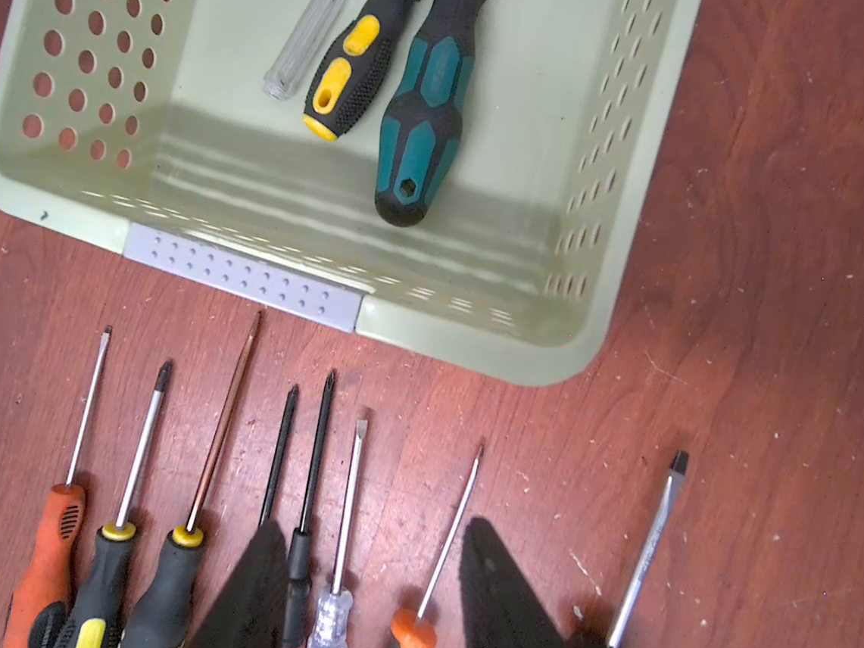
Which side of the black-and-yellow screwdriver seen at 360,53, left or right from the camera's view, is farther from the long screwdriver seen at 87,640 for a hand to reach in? right
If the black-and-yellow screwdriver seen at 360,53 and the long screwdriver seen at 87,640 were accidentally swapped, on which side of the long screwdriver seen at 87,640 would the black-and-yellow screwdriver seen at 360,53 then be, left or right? left
